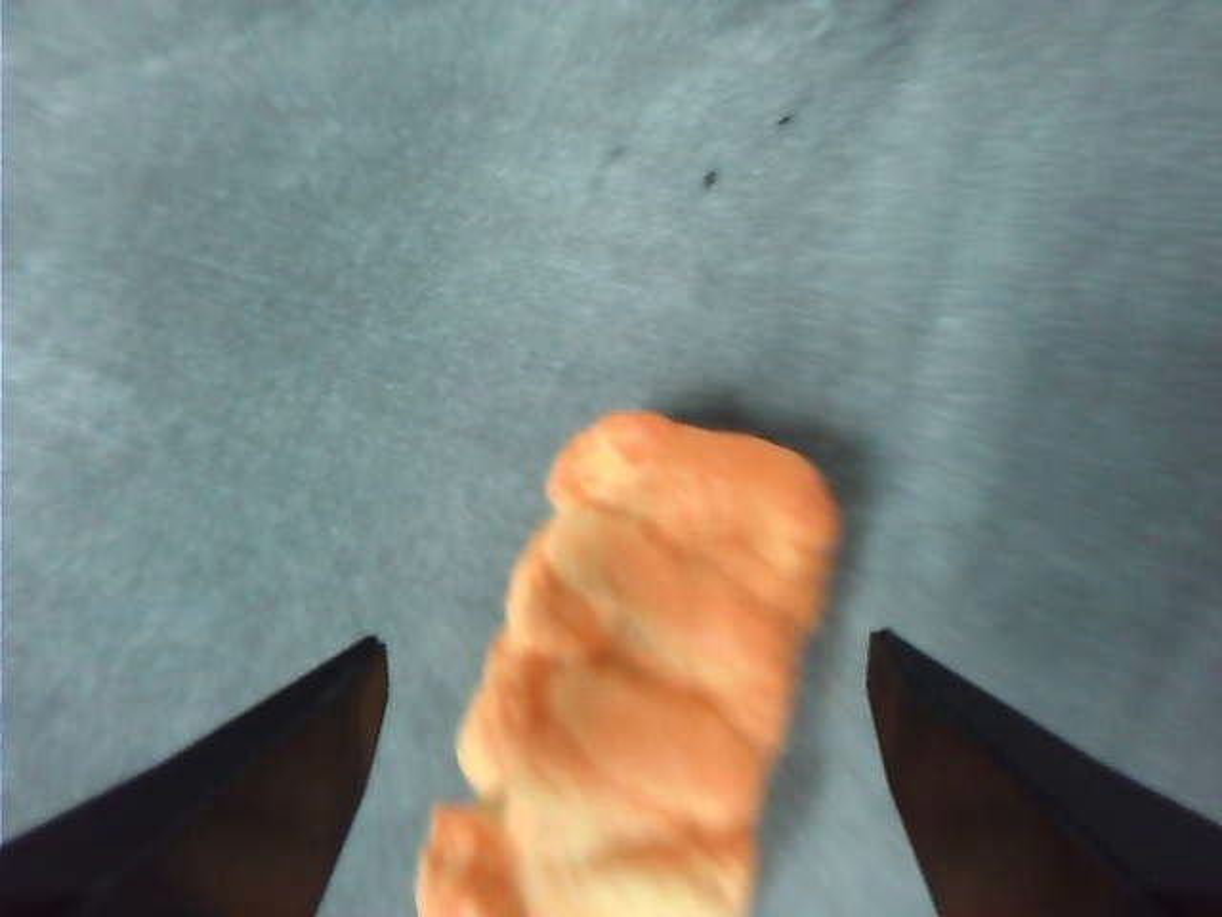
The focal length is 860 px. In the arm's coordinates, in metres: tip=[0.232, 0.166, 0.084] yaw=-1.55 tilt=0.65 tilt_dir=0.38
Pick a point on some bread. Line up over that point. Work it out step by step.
Bread: at (640, 660)
Where the gripper would land: (670, 663)
Error right in the picture ~ -0.005 m
Error up in the picture ~ 0.001 m
Picture right, in the arm's axes = (cos(yaw), sin(yaw)) = (cos(-1.55), sin(-1.55)) = (0.021, -1.000)
Picture up, in the arm's axes = (-sin(yaw), cos(yaw)) = (1.000, 0.021)
Move = error right * picture right + error up * picture up = -0.005 * (0.021, -1.000) + 0.001 * (1.000, 0.021) = (0.001, 0.005) m
Goal = tip + move = (0.232, 0.166) + (0.001, 0.005) = (0.233, 0.171) m
Length of the move = sqrt(0.001**2 + 0.005**2) = 0.005 m
Lined up to begin with (within 0.02 m)? 0.005 < 0.02, so yes
